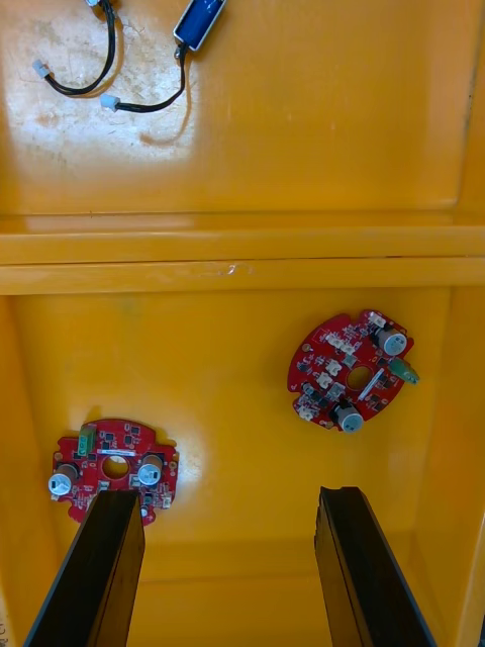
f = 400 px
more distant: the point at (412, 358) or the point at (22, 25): The point at (412, 358).
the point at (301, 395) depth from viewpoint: 27.7 centimetres.
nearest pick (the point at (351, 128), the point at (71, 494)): The point at (351, 128).
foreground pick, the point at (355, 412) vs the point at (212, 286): The point at (212, 286).
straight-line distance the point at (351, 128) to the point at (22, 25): 19.5 centimetres.
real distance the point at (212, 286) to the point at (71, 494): 20.7 centimetres.
